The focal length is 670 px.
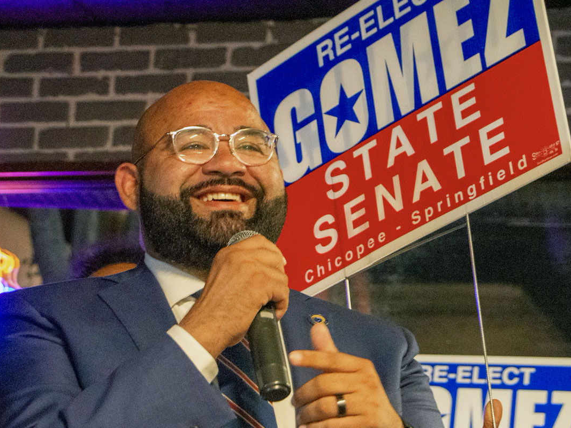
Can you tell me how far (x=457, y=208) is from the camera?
193 centimetres

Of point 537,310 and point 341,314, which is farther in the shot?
point 537,310

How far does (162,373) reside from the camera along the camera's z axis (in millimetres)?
986

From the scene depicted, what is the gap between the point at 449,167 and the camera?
1.96m

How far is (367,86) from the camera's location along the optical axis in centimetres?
207

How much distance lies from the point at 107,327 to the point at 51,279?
1.60 meters

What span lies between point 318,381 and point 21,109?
2427 mm

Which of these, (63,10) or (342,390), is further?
(63,10)

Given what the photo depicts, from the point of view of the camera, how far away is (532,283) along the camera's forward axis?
2.43 metres

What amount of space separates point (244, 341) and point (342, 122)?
1030 mm

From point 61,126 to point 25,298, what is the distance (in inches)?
71.6

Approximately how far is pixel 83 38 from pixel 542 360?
90.9 inches

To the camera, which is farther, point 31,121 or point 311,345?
point 31,121

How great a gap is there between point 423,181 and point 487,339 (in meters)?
0.74

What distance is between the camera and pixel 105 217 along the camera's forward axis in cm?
275

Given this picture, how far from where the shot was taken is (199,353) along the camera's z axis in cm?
100

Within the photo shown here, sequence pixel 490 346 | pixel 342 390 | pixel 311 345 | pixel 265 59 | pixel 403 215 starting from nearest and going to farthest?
1. pixel 342 390
2. pixel 311 345
3. pixel 403 215
4. pixel 490 346
5. pixel 265 59

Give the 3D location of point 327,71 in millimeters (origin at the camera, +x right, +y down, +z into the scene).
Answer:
(132, -449, 2121)

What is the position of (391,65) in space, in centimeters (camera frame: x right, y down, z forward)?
(32, -45, 206)

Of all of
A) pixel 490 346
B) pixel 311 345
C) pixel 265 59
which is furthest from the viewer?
pixel 265 59

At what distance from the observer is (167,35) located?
2.96m

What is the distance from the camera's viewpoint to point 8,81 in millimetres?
2992

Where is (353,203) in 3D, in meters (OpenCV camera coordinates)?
(0.21, -0.03, 2.03)
